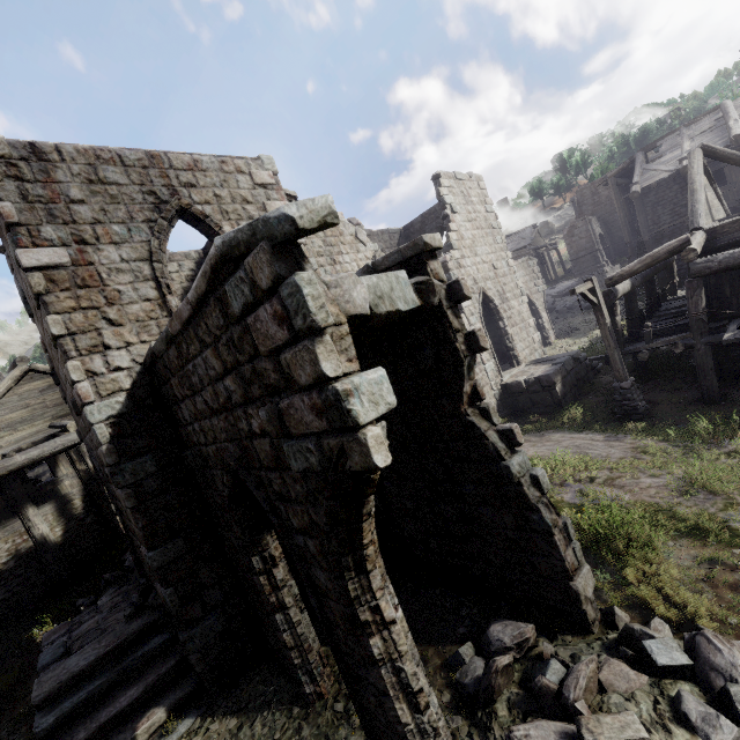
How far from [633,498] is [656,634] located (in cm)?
390

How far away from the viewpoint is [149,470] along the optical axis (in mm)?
7004

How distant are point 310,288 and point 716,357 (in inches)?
627

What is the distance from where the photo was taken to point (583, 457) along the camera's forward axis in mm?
10297

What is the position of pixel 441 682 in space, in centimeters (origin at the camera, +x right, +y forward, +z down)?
(111, 576, 487)

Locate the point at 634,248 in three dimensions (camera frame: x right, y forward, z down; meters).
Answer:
(20.36, 28.52, -9.40)

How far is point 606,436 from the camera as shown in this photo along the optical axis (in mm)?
11227

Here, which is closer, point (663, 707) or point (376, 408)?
point (376, 408)

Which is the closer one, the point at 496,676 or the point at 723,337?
the point at 496,676

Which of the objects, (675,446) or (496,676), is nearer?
(496,676)

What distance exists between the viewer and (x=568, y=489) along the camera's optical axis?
30.0 feet

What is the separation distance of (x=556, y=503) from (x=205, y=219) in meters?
10.8

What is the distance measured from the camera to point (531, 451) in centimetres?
1179

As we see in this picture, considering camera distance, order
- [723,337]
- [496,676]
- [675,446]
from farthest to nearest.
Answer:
[723,337]
[675,446]
[496,676]

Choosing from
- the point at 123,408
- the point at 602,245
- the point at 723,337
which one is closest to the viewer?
the point at 123,408

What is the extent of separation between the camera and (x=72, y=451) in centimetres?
1512

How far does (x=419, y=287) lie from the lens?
213 inches

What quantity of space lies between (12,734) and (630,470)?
1540 cm

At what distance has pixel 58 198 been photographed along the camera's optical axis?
6.99 meters

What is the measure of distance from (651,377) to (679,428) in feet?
16.8

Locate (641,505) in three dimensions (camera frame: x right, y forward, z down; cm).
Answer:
(576, 786, 288)

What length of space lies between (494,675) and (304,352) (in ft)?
17.4

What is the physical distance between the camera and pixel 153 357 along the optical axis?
6559mm
